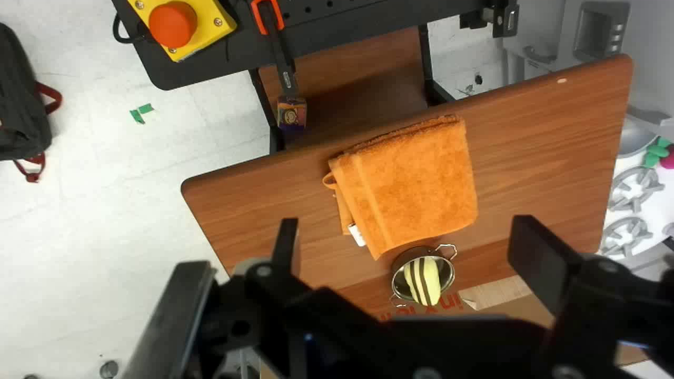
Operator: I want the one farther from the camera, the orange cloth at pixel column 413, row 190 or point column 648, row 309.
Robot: Given the orange cloth at pixel column 413, row 190 and point column 648, row 309, the farther one from the lens is the orange cloth at pixel column 413, row 190.
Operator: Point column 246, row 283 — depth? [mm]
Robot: The distance from the camera to point column 246, row 283 is 112 mm.
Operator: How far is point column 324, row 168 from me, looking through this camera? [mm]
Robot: Looking through the camera, point column 324, row 168 is about 528 mm away.
